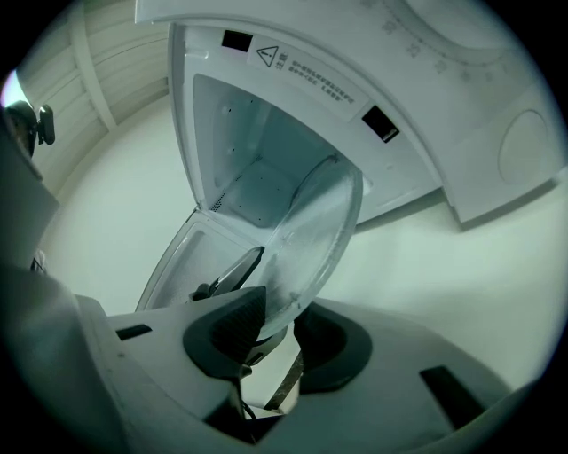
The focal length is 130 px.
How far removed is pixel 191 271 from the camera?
0.257m

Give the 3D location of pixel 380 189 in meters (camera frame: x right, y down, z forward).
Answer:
(0.073, -0.027, 0.086)

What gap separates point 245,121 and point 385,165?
0.925ft

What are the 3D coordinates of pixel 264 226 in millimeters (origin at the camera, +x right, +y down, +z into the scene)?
(-48, 4, 355)

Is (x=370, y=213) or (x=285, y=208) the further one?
(x=285, y=208)

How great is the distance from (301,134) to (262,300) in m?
0.366

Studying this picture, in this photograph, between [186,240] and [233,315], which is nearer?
[233,315]

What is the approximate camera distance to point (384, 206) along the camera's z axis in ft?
0.311

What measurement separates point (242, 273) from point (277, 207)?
0.260 meters

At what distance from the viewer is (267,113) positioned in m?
0.272

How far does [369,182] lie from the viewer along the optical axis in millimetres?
88

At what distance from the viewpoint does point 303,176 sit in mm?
418

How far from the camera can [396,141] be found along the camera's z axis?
5.5 cm

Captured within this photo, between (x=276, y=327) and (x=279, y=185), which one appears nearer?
(x=276, y=327)

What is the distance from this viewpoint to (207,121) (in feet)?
0.383

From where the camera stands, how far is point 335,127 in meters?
0.067

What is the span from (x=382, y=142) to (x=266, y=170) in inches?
15.56

